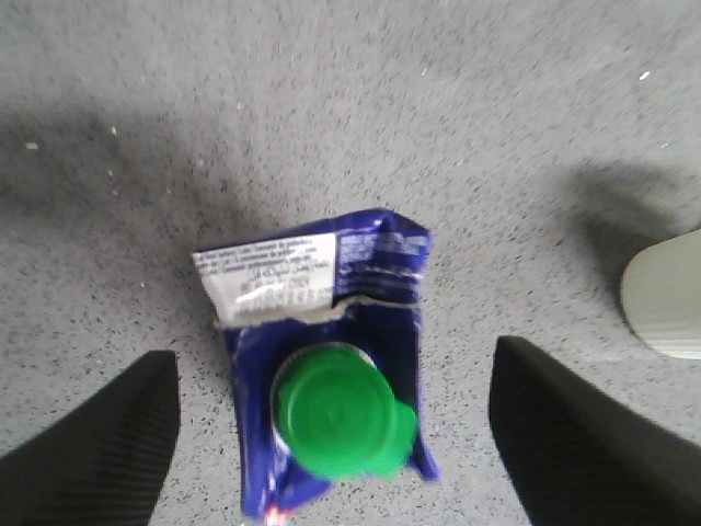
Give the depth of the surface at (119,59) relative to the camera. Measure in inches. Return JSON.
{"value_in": 14.7}
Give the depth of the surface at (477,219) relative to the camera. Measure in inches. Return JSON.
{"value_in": 15.0}
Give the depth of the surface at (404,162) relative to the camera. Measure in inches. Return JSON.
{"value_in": 15.1}
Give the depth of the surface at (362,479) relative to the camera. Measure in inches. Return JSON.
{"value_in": 13.1}
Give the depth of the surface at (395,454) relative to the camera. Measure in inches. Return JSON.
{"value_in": 5.5}
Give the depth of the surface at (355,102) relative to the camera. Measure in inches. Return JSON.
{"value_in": 15.3}
